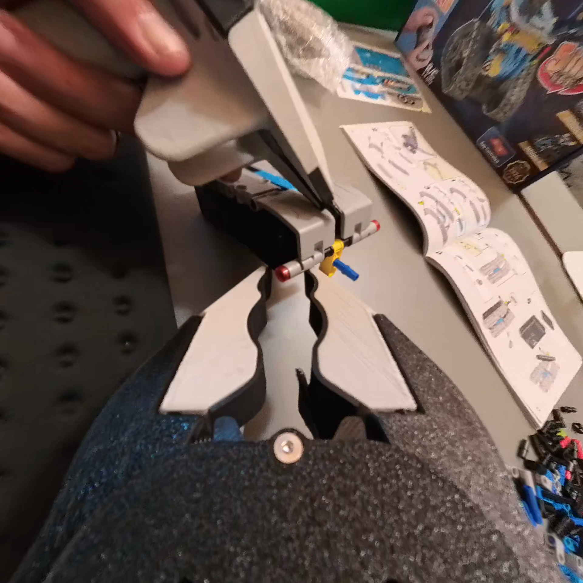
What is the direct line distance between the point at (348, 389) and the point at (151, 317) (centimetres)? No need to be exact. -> Best guess: 12 cm.
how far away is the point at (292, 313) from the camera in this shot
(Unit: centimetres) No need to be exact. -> Approximately 19 cm.
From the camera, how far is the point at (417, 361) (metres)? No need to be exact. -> I'd say 0.08 m.
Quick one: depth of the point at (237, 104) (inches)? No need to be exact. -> Its depth is about 4 in.
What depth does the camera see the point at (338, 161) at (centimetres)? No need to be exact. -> 27 cm, roughly.
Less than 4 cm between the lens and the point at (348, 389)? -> no
